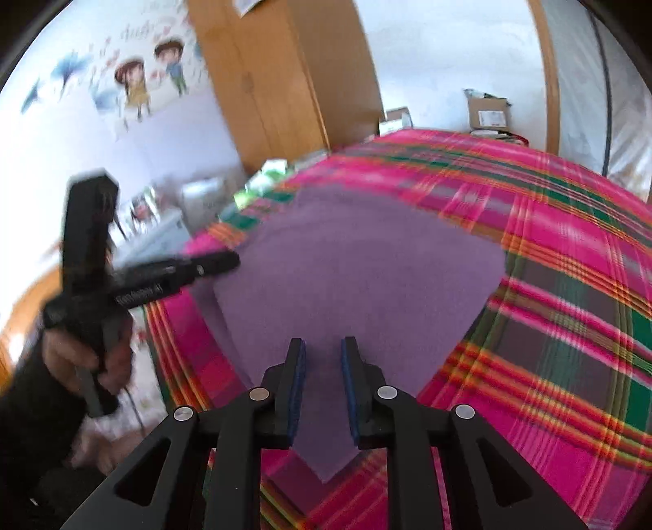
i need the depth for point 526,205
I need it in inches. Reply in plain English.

The depth of point 526,205 is 8.9 inches.

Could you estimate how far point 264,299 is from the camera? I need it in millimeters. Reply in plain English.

The camera sees point 264,299 at a depth of 175 millimeters.

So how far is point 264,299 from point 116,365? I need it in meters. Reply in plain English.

The 3D distance between point 264,299 and point 116,365 comes to 0.132 meters.

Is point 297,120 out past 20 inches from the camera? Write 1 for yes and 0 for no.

1

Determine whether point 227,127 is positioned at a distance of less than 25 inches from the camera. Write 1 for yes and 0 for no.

0

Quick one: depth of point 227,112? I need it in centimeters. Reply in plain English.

From the viewpoint of this photo, point 227,112 is 126.0 centimeters away.

